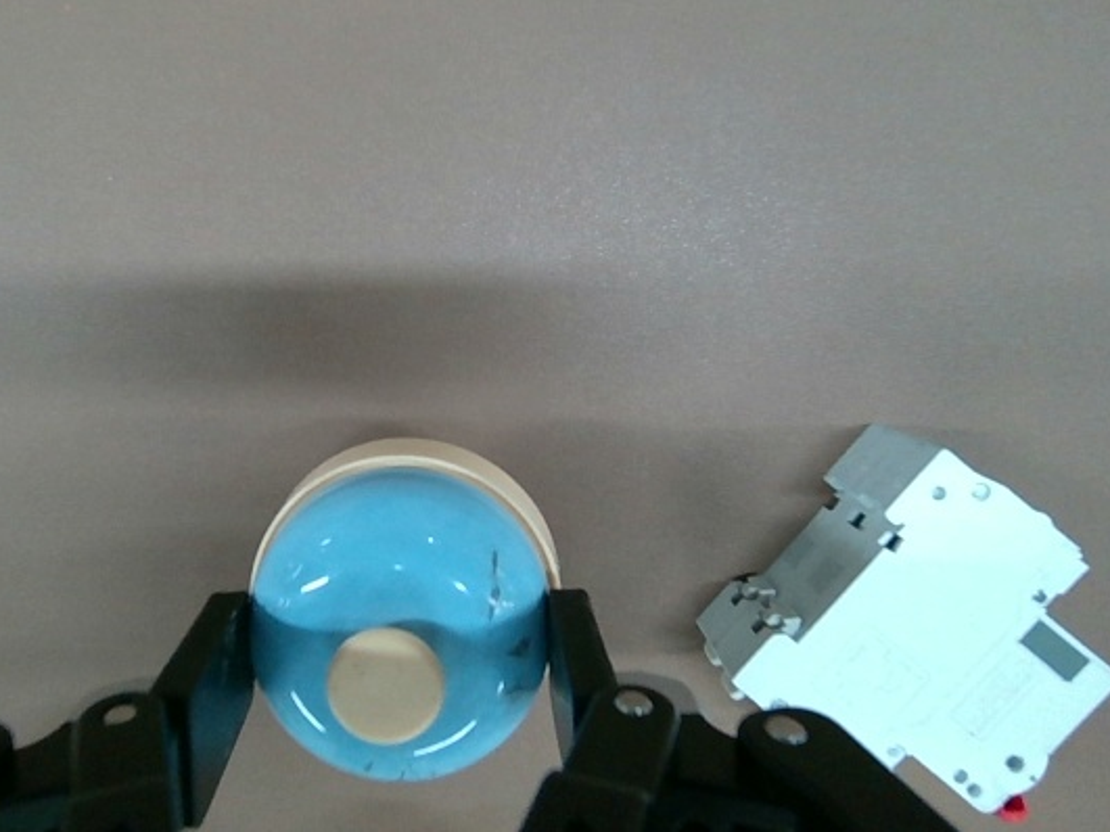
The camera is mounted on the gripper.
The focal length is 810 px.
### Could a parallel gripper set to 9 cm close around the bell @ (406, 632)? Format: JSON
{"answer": true}

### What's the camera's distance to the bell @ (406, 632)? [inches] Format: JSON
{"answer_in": 5.2}

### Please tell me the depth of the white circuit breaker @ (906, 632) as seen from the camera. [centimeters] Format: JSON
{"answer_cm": 18.3}

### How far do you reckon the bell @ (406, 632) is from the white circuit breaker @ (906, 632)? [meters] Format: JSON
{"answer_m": 0.123}

